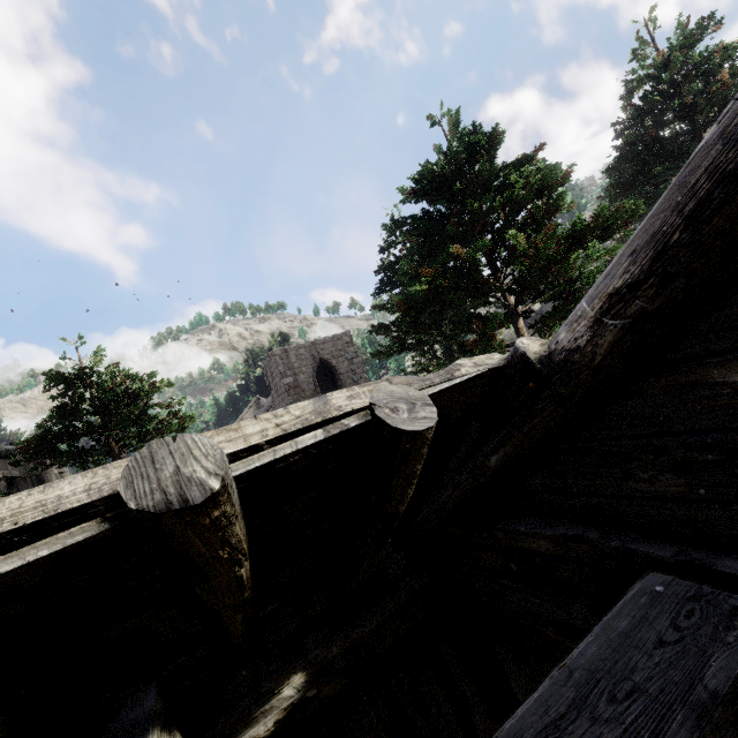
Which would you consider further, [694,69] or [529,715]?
[694,69]

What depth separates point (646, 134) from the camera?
40.9ft

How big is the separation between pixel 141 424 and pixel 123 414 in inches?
23.8

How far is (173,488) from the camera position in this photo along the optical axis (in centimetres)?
99

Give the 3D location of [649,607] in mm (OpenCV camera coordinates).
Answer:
(1043, 884, 1370)

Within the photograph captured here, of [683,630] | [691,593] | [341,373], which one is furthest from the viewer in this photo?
[341,373]

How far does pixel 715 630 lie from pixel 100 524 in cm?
197

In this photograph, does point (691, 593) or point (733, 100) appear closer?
point (733, 100)

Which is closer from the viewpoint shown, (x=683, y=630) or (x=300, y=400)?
(x=683, y=630)

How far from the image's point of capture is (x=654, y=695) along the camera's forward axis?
1.06m

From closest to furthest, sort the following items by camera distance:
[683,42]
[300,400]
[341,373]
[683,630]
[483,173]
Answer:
[683,630] → [483,173] → [683,42] → [300,400] → [341,373]

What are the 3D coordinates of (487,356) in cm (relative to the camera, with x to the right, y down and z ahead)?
(65, -7, 203)

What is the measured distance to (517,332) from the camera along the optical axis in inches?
347

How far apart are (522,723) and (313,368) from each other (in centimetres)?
2472

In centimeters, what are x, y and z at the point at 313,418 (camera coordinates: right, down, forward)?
(-22, 20, 148)

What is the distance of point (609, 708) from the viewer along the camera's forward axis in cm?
107

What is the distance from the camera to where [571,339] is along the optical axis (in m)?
1.76

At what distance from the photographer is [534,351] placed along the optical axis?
194 cm

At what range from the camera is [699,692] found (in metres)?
1.03

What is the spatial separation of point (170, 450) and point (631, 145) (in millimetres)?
16956

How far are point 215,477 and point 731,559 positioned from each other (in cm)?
198

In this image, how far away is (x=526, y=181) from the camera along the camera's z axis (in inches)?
283

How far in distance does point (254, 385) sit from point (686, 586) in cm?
6298
